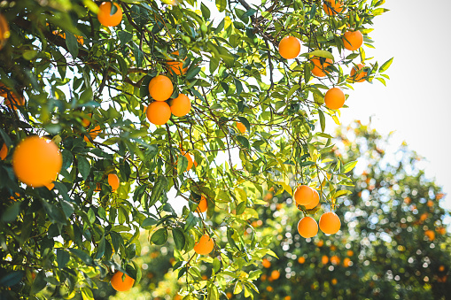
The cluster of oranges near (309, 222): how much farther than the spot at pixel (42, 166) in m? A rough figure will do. 0.5 m
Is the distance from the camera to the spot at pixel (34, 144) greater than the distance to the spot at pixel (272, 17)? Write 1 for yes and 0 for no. 0
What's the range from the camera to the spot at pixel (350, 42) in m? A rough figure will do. 1.3 m
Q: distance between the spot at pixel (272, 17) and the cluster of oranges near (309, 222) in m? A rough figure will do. 0.6 m
